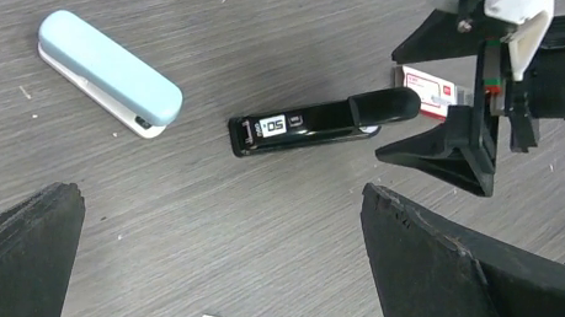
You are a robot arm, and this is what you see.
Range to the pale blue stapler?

306 mm.

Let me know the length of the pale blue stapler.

103 mm.

